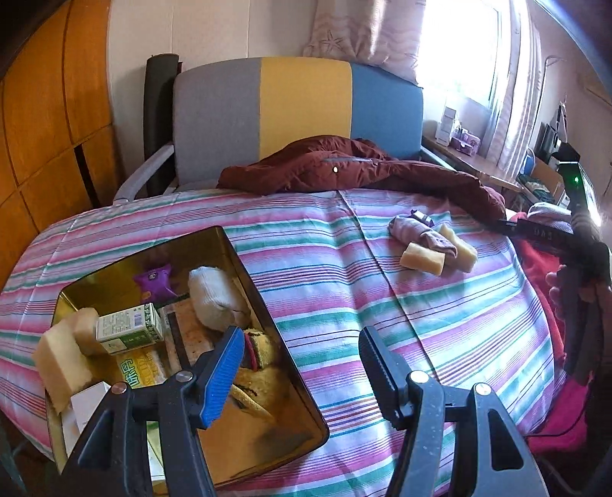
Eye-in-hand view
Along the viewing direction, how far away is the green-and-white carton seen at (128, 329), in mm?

Looks like 176 millimeters.

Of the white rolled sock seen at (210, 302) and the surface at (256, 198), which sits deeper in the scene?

The surface at (256, 198) sits farther back.

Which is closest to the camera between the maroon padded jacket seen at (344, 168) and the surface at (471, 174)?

That would be the maroon padded jacket seen at (344, 168).

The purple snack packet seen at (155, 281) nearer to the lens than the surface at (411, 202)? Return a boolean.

True

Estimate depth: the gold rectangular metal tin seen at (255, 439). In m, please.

Looks like 0.168 meters.

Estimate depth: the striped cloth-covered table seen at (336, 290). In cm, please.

Approximately 29.2 centimeters.

